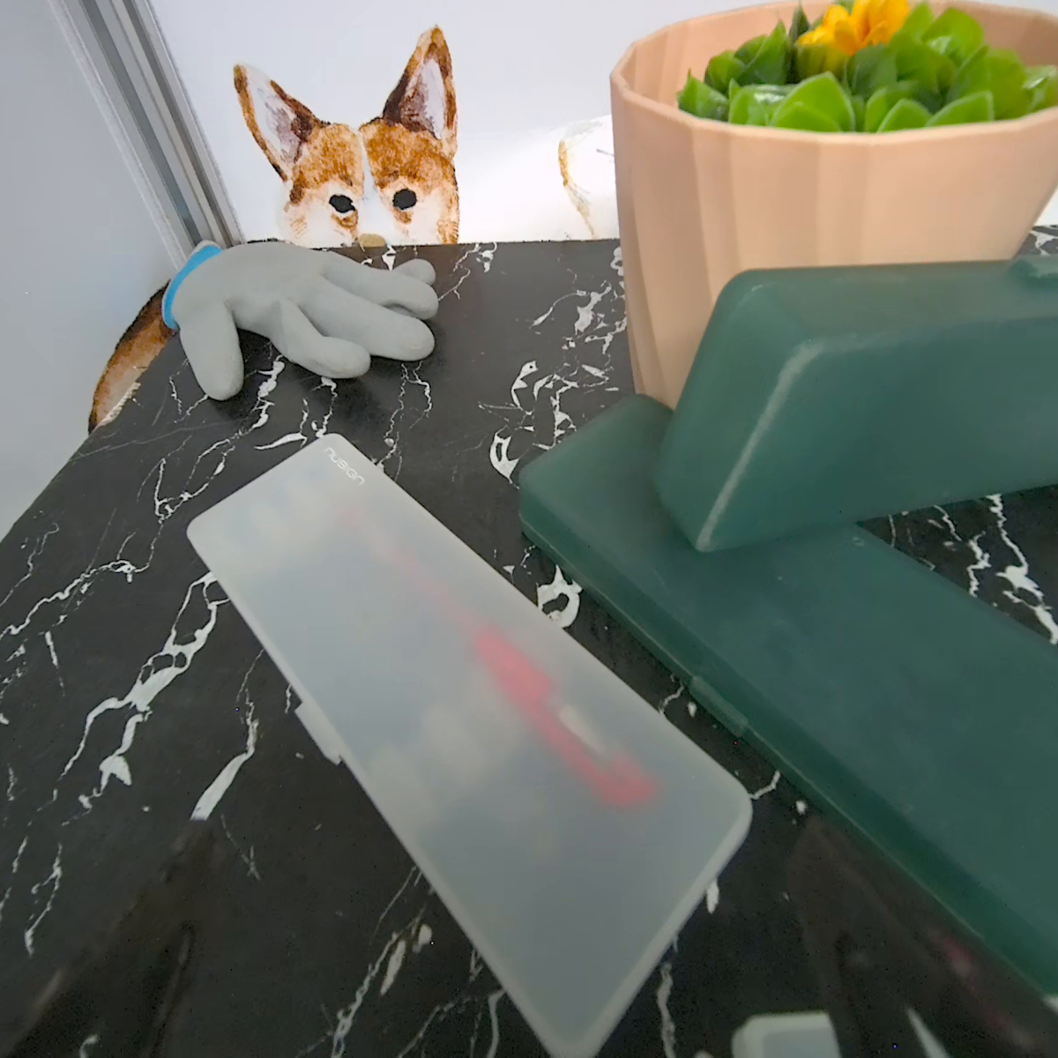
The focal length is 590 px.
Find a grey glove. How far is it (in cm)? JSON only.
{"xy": [335, 310], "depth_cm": 31.2}
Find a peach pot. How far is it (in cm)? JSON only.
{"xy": [735, 200], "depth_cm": 15.9}
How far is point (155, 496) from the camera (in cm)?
26.5
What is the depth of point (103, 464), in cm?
28.4
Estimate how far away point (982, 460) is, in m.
0.19
